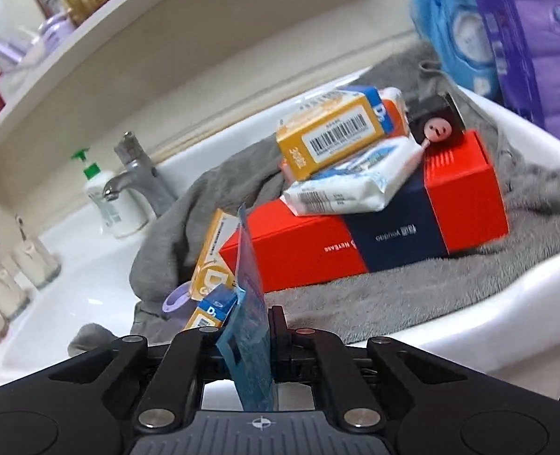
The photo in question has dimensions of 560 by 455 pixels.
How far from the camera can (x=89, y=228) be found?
0.685 metres

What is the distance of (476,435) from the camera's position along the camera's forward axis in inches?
1.85

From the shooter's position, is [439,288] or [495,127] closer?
[439,288]

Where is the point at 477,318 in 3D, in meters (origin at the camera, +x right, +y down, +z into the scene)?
(0.085, 0.038, 0.129)

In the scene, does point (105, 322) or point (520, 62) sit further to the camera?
point (105, 322)

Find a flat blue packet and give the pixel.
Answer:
(251, 307)

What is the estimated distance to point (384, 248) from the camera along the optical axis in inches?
7.94

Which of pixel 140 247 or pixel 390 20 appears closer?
pixel 390 20

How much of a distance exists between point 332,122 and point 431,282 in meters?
0.108

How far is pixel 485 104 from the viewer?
26.5 centimetres

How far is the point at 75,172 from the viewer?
2.174 ft

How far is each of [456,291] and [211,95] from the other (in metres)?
0.511

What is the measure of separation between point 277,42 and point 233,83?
0.099 metres

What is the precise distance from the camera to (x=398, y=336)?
14.5cm

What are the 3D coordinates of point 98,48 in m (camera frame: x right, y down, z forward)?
(-0.324, -0.327, 0.508)

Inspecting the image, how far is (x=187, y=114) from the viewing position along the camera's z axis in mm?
571

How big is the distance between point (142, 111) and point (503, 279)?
612 mm

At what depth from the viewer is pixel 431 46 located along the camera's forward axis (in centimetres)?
39.4
